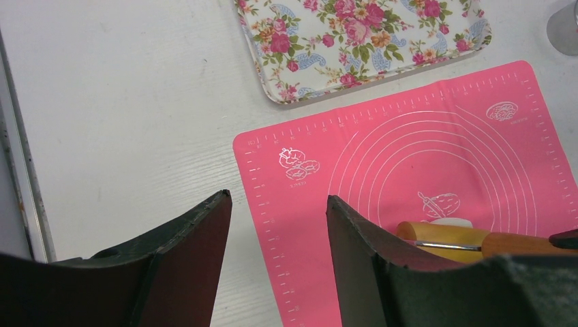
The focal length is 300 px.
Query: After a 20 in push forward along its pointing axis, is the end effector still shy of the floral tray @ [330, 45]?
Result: no
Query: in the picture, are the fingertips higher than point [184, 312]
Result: yes
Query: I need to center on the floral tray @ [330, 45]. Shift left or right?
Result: right
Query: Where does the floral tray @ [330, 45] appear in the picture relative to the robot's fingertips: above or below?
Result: above
